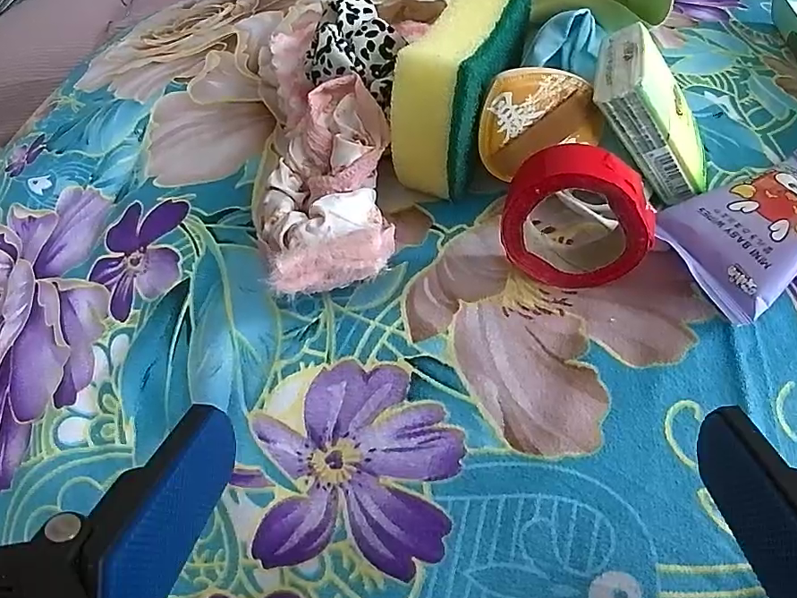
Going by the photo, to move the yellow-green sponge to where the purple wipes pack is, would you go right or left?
right
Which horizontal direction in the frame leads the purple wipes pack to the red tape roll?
left
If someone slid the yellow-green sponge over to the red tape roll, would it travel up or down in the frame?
down
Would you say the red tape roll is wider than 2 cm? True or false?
true
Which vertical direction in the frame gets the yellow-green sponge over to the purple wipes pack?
down
